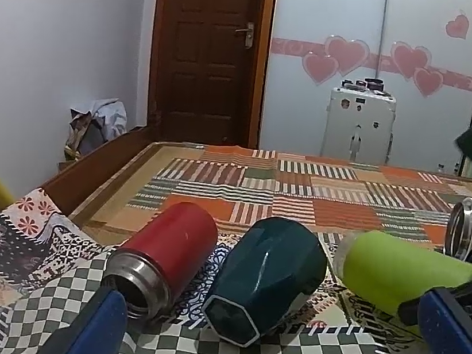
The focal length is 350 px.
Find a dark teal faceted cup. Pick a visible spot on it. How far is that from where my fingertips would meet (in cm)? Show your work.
Where the fingertips would meet: pixel (272, 281), depth ≈ 13.1 cm
Dark teal faceted cup: pixel (268, 278), depth ≈ 21.9 cm
Ahead = object depth - fingertip depth = 21.9 - 13.1 = 8.8 cm
Right of the fingertips ≈ -0.3 cm
Down from the fingertips ≈ 2.1 cm
Total distance = √(ahead² + right² + down²) = √(8.8² + (-0.3)² + 2.1²) = 9.1 cm
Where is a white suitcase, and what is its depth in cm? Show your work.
Location: (360, 123)
Edges: (326, 119), (392, 130)
Apparent size = √((392 - 326)² + (130 - 119)²) = 67 px
Actual size ≈ 35.4 cm
Depth = focal length · actual size / apparent size = 350 · 35.4 / 67 = 184.9 cm
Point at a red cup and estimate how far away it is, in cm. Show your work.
Location: (169, 256)
Edges: (138, 231), (189, 282)
Apparent size = √((189 - 138)² + (282 - 231)²) = 72 px
Actual size ≈ 5.3 cm
Depth = focal length · actual size / apparent size = 350 · 5.3 / 72 = 25.8 cm
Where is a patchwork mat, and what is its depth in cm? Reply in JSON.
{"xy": [301, 186], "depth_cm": 107.8}
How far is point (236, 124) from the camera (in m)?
2.736
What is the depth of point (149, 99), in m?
2.668
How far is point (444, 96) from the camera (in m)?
2.064
